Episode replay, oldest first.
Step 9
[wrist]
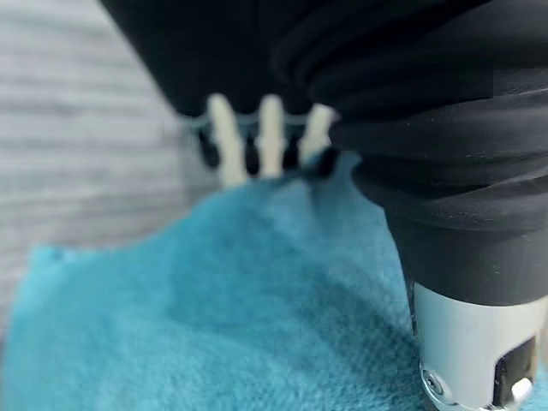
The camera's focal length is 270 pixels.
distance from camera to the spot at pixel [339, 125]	2.8 inches
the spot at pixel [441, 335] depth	2.9 inches
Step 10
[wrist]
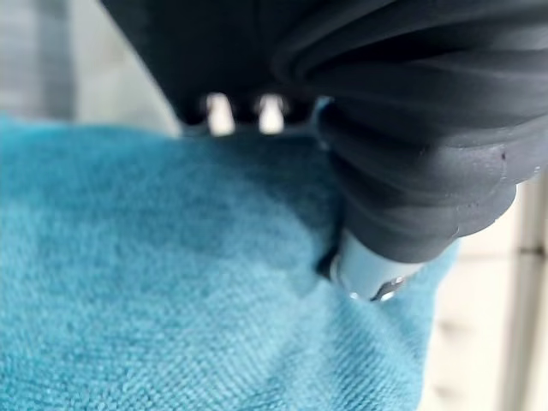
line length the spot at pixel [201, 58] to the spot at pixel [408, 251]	3.0 inches
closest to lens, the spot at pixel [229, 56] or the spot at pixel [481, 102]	the spot at pixel [481, 102]
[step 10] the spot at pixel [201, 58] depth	3.0 inches
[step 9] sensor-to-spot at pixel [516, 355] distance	2.8 inches
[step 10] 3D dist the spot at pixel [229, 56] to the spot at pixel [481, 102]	2.5 inches
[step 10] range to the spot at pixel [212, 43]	2.8 inches
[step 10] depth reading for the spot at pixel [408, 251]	2.6 inches
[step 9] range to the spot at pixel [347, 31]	2.1 inches
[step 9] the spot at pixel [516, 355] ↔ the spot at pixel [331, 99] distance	3.3 inches
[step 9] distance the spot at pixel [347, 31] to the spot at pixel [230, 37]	1.9 inches
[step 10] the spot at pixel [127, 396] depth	2.8 inches
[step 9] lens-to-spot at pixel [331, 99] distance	2.7 inches
